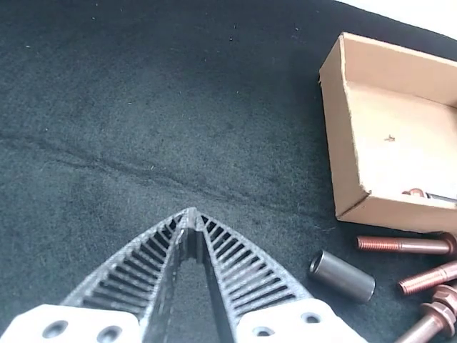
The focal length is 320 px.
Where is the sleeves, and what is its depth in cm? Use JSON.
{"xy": [342, 275], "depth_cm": 16.6}
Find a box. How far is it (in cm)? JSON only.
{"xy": [389, 143], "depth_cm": 25.2}
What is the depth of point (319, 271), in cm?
16.7
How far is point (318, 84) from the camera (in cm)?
26.6
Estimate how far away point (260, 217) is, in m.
0.190
